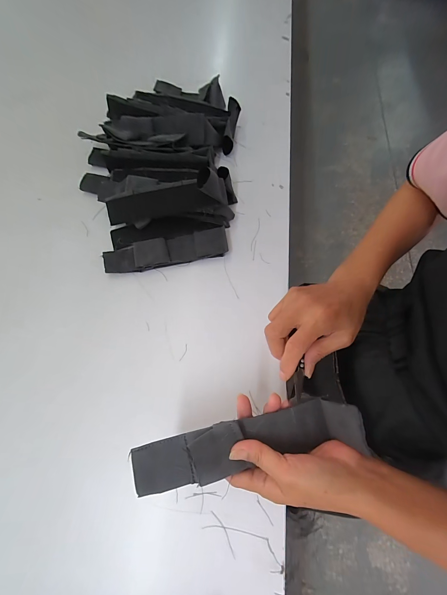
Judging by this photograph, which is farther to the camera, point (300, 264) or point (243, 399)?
point (300, 264)

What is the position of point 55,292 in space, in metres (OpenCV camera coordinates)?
(-0.258, -0.003, 0.408)

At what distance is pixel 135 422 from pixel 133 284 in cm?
20.6

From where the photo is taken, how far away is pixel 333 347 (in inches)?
9.28

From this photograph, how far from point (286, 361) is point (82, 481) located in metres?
0.308

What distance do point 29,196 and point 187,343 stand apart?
42.9cm

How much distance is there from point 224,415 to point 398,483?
0.675 ft

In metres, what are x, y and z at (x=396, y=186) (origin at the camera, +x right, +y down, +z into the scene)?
(0.997, -0.622, 1.460)

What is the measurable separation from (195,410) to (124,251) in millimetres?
278

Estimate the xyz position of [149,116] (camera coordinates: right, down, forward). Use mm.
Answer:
(-134, -328, 512)

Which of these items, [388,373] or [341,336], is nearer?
[341,336]

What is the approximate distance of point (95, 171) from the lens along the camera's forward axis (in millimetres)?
531

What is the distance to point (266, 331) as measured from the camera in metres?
0.233

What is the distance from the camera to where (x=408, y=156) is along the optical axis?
4.834 ft

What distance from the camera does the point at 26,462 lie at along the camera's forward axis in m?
0.322

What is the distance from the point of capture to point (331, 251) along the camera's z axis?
1.337 metres

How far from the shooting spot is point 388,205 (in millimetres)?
321

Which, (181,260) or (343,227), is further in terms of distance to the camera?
(343,227)

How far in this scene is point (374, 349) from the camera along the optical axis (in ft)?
1.030

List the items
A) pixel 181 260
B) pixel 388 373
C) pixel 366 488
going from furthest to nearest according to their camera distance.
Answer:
pixel 181 260 → pixel 388 373 → pixel 366 488

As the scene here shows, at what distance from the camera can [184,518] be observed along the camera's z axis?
276 millimetres

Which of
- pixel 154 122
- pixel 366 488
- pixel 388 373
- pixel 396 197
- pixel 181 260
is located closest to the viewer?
pixel 366 488

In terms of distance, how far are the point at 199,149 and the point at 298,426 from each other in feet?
1.549
